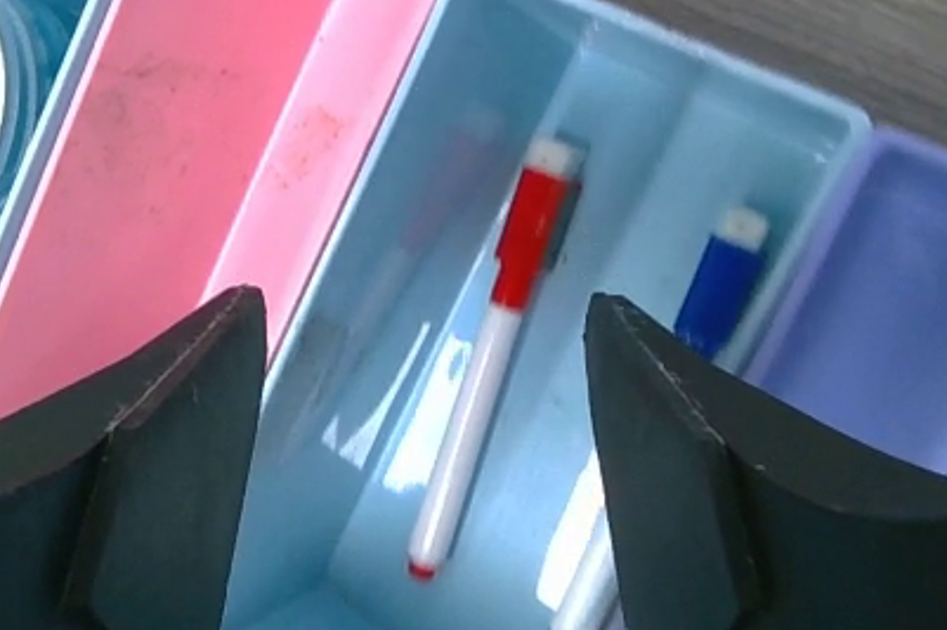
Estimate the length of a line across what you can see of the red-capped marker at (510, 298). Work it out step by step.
Physical span ~ 11.2 cm
Endpoints: (418, 576), (564, 140)
Span in pixels = sqrt((564 - 418)**2 + (576 - 140)**2) = 460 px
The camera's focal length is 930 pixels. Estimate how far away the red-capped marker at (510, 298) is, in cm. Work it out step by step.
Depth = focal length * physical span / span in pixels = 930 * 11.2 / 460 = 22.6 cm
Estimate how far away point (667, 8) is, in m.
0.220
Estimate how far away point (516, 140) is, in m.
0.219
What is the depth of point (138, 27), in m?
0.205
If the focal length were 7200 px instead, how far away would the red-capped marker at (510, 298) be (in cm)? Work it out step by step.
Depth = focal length * physical span / span in pixels = 7200 * 11.2 / 460 = 175.3 cm
